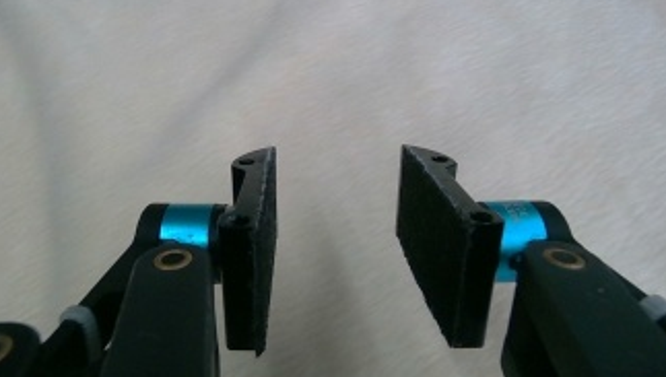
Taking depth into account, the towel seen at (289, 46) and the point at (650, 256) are 0.146m apart.
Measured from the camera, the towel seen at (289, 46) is 0.186m away.
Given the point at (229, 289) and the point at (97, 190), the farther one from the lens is the point at (97, 190).
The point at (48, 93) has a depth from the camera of 0.174m.
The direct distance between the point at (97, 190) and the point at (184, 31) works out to 0.083m.
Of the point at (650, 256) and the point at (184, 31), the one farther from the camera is the point at (184, 31).
